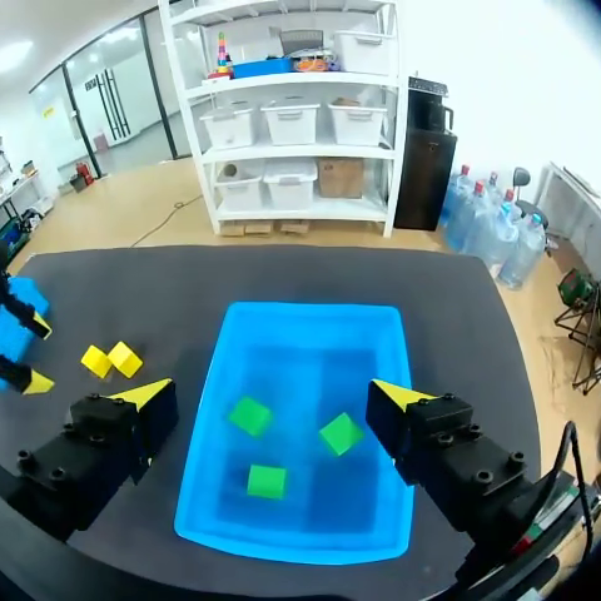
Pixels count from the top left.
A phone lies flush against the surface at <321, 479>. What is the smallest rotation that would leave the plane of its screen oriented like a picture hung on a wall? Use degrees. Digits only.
90
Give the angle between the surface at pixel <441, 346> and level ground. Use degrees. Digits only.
0
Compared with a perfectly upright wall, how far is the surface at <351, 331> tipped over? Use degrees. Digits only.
0
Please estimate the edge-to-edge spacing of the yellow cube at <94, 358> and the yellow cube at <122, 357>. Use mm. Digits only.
12
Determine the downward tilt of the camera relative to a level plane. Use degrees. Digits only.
51
